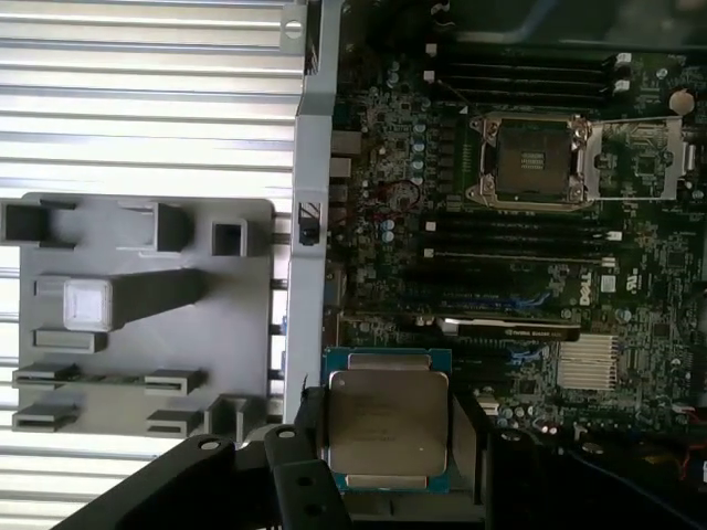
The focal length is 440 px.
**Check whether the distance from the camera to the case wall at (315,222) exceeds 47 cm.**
no

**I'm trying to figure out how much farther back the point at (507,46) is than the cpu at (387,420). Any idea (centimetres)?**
roughly 18.8 cm

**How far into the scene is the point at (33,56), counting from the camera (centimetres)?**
roughly 37.3 cm

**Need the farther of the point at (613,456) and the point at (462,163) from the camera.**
the point at (462,163)

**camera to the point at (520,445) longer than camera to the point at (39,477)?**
no

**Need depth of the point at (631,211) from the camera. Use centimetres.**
roughly 35.0 cm

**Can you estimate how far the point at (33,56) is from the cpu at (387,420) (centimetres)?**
roughly 43.3 cm

